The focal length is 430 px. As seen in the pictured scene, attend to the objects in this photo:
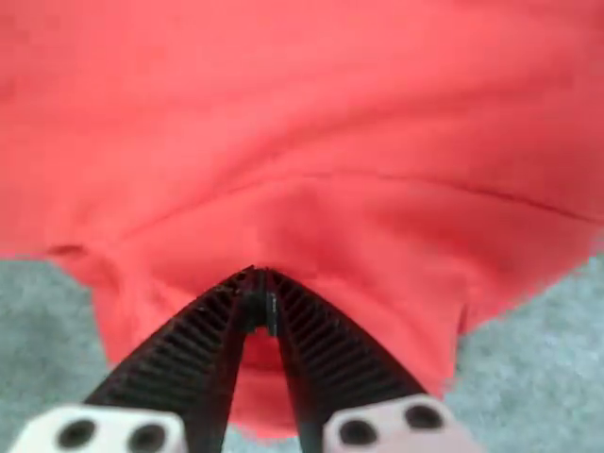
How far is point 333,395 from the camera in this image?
0.085 metres

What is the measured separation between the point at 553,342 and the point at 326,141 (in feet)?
0.365

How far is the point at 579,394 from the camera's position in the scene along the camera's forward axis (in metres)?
0.168

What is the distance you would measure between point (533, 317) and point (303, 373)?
0.333ft

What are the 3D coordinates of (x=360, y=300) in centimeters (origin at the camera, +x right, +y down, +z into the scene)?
(2.1, 2.6, 14.0)

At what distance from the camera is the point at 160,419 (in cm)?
7.4

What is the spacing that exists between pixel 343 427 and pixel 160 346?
0.147 ft

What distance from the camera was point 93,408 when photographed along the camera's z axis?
3.06 inches

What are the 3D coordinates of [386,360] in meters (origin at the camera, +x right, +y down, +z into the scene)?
(0.019, 0.030, 0.092)

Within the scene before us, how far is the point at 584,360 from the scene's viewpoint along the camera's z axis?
15.9 centimetres

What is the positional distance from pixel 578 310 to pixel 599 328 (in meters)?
0.012

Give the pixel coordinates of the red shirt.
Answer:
(302, 122)

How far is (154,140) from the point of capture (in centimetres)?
13.5

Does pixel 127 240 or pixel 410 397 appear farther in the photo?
pixel 127 240

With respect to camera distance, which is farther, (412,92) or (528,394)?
(528,394)

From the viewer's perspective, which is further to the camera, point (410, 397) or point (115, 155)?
point (115, 155)

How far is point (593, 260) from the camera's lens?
0.135 metres

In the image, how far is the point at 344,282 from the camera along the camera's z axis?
14.1 centimetres
